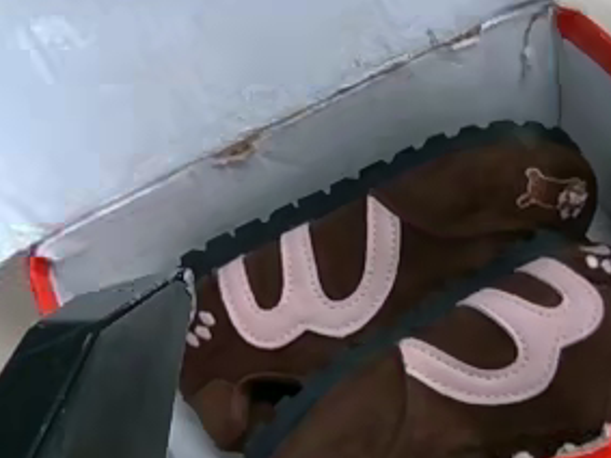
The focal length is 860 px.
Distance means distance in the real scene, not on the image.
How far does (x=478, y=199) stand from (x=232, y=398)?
0.334ft

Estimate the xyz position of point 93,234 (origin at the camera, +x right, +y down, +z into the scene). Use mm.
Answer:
(-70, 2, 294)

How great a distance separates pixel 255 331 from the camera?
27.1cm

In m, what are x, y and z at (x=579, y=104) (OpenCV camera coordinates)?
(0.101, -0.046, 0.307)

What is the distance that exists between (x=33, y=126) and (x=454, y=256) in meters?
0.136

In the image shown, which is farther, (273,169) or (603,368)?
(273,169)

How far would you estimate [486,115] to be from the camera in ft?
0.992

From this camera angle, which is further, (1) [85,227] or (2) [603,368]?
(1) [85,227]

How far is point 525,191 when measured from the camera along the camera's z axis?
271mm

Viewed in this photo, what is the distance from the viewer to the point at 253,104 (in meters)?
0.285

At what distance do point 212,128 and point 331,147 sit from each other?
4.1 centimetres

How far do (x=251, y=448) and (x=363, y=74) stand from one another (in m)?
0.127

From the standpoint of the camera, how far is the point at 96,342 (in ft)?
0.254

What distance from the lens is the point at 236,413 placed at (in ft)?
0.909

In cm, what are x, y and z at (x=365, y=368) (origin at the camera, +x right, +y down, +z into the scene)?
(1.7, 3.9, 23.9)

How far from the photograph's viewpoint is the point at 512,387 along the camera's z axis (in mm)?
231

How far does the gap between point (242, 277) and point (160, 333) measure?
181 mm

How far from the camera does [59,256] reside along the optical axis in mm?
292

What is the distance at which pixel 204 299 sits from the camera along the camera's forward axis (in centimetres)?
27.8

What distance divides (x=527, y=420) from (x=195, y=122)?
0.464 ft
